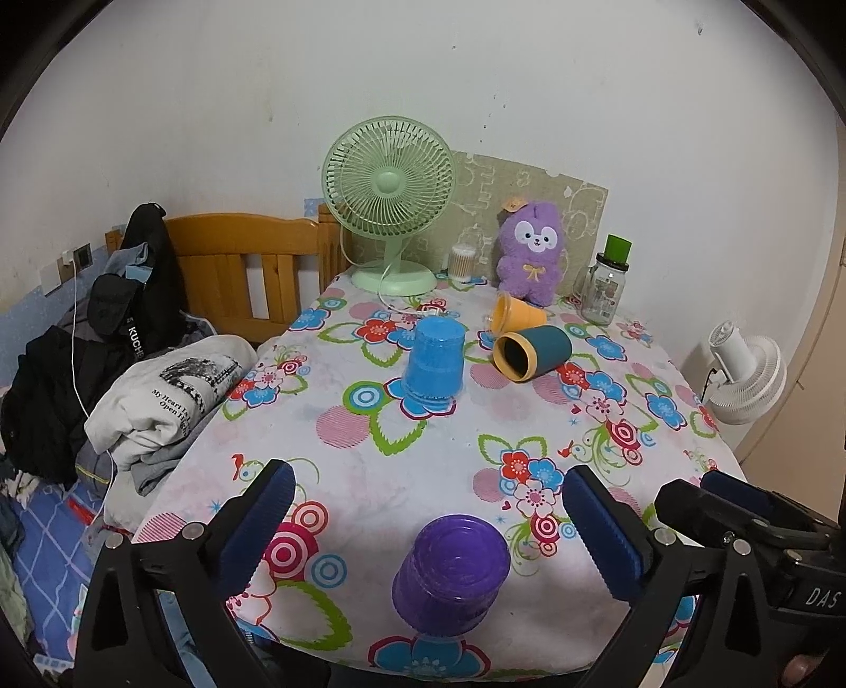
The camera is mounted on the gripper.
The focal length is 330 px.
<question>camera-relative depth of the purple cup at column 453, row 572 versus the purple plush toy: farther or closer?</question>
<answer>Closer.</answer>
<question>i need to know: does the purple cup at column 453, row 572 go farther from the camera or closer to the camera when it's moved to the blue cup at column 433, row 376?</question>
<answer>Farther.</answer>
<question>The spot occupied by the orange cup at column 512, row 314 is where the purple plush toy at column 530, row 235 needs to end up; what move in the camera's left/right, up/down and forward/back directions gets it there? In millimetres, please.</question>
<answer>Left: 84 mm, down: 189 mm, back: 135 mm.</answer>
